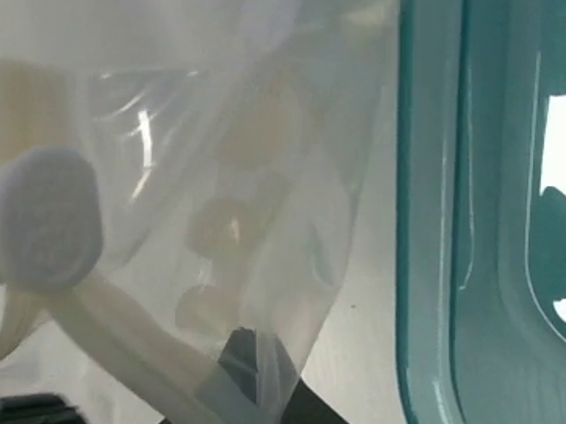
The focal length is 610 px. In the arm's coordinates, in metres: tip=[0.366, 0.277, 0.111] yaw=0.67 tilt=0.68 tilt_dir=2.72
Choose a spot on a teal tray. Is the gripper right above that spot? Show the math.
Teal tray: at (446, 277)
Going straight down, the gripper lands at: (347, 251)
Error right in the image ≈ 0.038 m
Error up in the image ≈ -0.008 m
Image right, in the arm's axes = (cos(yaw), sin(yaw)) = (cos(0.67), sin(0.67)) = (0.784, 0.621)
Image up, in the arm's axes = (-sin(yaw), cos(yaw)) = (-0.621, 0.784)
Move = error right * image right + error up * image up = 0.038 * (0.784, 0.621) + (-0.008) * (-0.621, 0.784) = (0.035, 0.017) m
New position = tip + move = (0.366, 0.277) + (0.035, 0.017) = (0.401, 0.294) m
Length of the move = sqrt(0.035^2 + 0.017^2) = 0.039 m
Lined up (within 0.02 m)? 0.039 >= 0.02, so no
